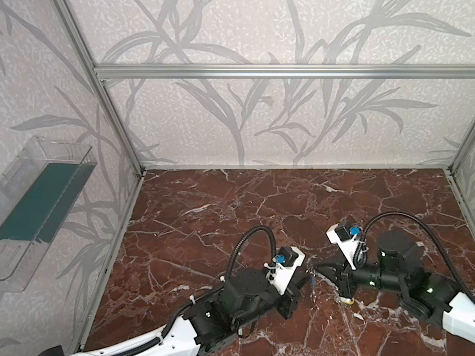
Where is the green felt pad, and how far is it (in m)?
(48, 201), 0.654 m
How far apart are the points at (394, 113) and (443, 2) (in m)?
0.34
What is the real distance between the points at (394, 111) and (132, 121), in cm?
87.6
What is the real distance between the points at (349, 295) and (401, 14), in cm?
72.9
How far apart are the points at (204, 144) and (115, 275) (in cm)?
52.1
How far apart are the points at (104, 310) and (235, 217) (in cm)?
44.9
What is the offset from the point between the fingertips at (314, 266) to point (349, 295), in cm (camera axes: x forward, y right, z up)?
-8.3, 6.3, -4.0
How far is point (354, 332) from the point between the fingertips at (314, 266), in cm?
26.0
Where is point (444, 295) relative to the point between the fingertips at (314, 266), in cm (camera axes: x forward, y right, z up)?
-18.2, 20.2, -1.0
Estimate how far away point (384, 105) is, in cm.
108.9
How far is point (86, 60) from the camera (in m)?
0.91
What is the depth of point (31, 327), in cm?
75.7
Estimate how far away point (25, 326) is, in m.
0.74
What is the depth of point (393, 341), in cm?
85.1
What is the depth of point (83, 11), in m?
0.85
